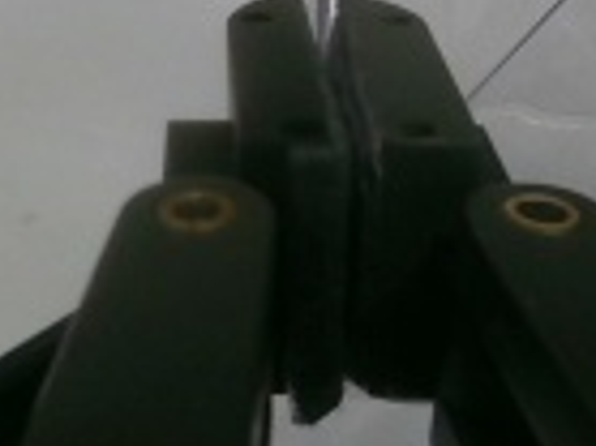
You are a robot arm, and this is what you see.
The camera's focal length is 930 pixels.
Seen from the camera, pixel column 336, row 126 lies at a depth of 0.092 meters.
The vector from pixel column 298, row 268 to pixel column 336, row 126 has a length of 0.015 meters.
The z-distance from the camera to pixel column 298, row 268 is 0.090 meters.
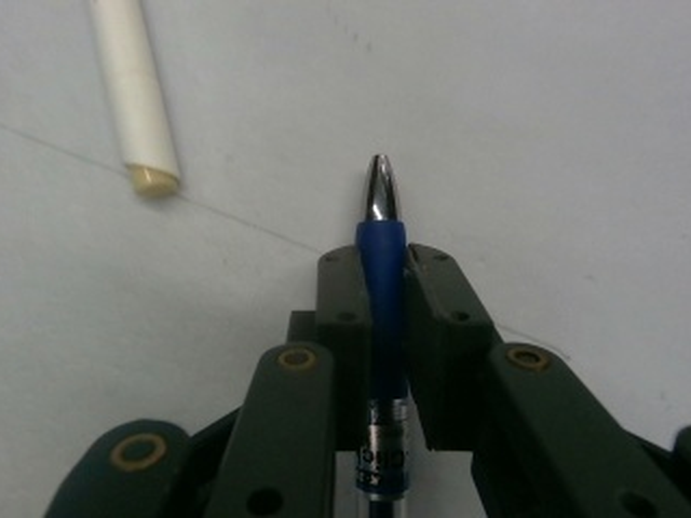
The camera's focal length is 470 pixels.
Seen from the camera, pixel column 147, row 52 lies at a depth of 0.116 meters.
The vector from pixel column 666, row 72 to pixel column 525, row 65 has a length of 0.035 meters.
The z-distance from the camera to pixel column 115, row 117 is 0.113 meters.
